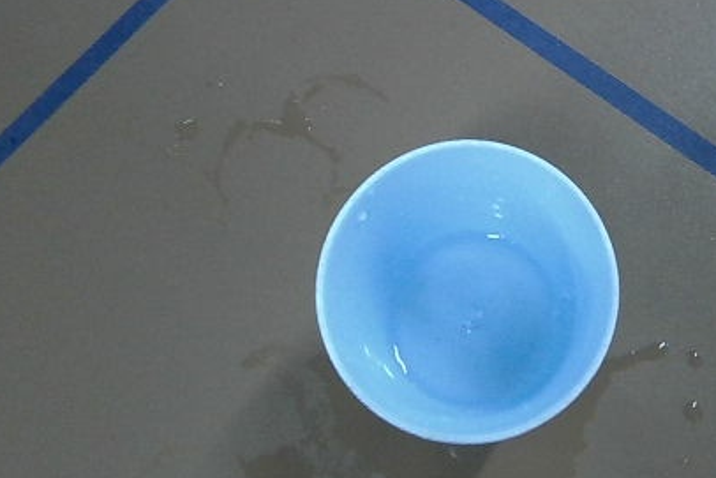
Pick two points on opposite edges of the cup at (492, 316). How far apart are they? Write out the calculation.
Real size ≈ 7.7 cm
Edges: (361, 185), (574, 398)
Size in the image = sqrt((574 - 361)^2 + (398 - 185)^2) = 301 px
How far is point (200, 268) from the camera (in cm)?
29.5
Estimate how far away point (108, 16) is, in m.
0.328
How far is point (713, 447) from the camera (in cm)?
27.0
